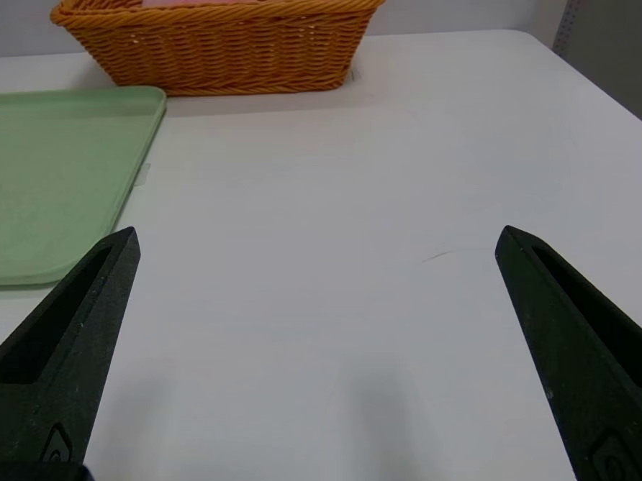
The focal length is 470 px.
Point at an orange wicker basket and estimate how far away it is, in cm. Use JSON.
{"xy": [263, 45], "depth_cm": 41.1}
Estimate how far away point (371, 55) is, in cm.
52.6
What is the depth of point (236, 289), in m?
0.258
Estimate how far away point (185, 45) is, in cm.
41.2
